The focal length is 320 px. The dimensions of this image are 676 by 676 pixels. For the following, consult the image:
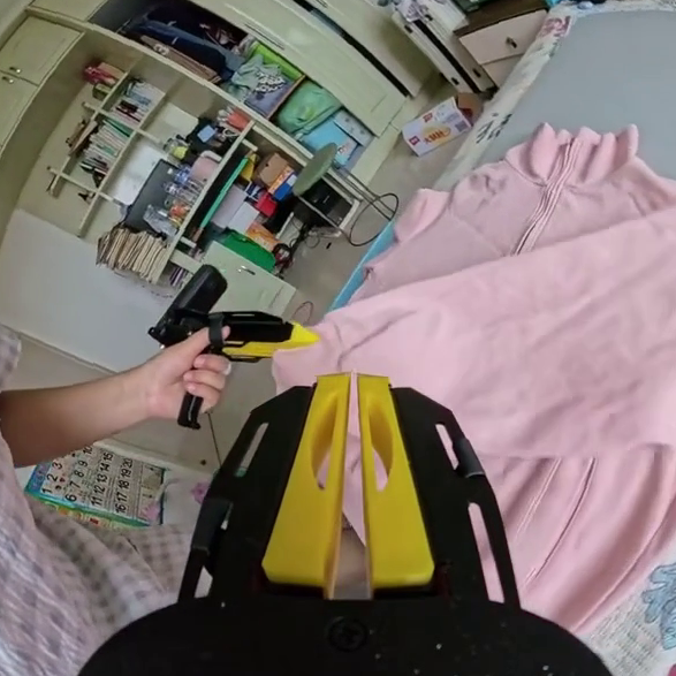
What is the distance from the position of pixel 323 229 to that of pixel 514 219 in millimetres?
2143

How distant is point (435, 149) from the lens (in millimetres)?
1868

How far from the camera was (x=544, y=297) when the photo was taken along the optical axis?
40.0 cm

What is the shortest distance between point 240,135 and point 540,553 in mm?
2417

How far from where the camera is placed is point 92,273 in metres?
2.187

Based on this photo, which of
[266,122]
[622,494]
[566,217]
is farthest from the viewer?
[266,122]

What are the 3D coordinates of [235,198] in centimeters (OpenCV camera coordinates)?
(-76.3, -104.7, 225.9)

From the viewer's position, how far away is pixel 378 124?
211.7 cm

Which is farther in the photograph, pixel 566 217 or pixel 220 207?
pixel 220 207

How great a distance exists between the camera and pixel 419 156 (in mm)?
1945

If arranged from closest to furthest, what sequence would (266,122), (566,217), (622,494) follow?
(622,494), (566,217), (266,122)

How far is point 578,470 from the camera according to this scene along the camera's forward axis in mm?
292

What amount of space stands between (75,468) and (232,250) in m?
1.722

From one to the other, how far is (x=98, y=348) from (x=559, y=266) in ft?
10.356

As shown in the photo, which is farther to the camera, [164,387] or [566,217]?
[566,217]

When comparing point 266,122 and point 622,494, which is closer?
point 622,494

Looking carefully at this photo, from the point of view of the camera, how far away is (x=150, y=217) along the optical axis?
79.22 inches

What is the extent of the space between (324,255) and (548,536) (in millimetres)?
2277

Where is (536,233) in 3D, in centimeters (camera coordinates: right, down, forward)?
(32.6, -18.5, 46.8)

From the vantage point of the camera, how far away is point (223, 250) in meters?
2.146

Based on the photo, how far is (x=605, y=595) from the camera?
199 mm

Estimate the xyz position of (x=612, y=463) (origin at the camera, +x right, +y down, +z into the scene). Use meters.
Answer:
(0.315, 0.133, 0.267)

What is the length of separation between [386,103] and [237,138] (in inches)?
43.00
